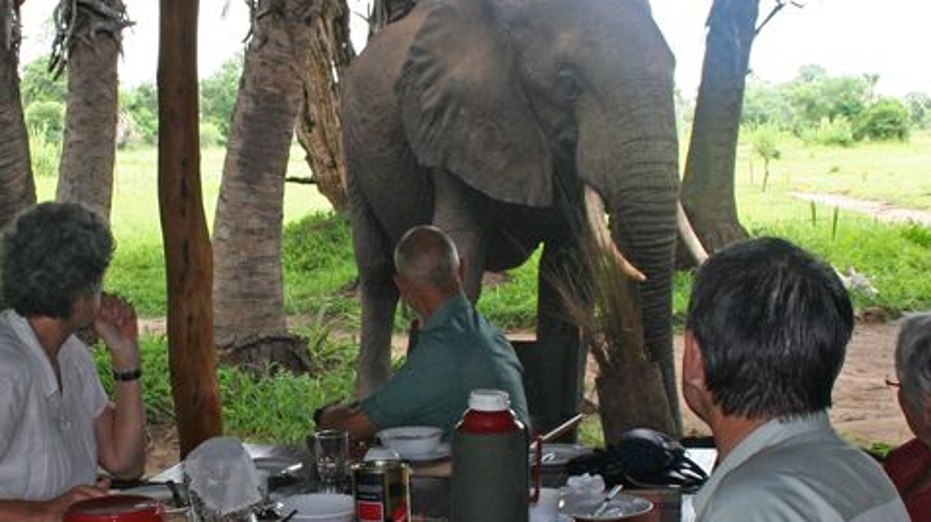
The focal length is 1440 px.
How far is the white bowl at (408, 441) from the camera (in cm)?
381.6
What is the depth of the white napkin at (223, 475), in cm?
273.2
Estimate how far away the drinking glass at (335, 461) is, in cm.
336.9
